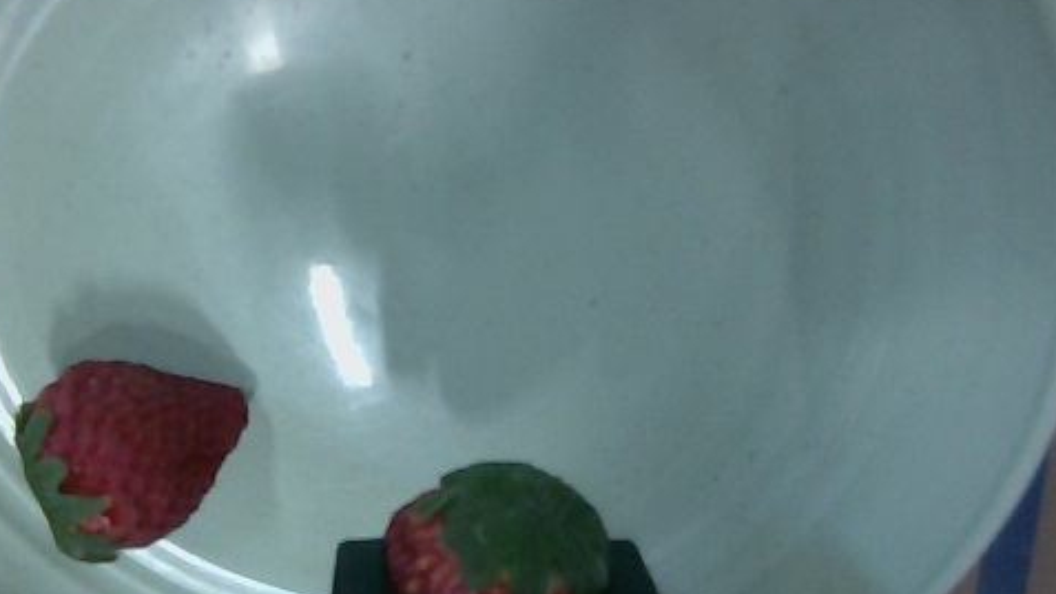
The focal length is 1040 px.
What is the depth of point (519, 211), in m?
0.159
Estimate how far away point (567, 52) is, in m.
0.146
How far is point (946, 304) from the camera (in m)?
0.156
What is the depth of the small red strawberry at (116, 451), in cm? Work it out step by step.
Real size ≈ 3.6 cm
Edge pixels: (35, 490), (239, 395)
Size in the image = sqrt((239 - 35)^2 + (490 - 395)^2) = 225 px
Depth = focal length * real size / size in the image = 1040 * 3.6 / 225 = 16.6 cm
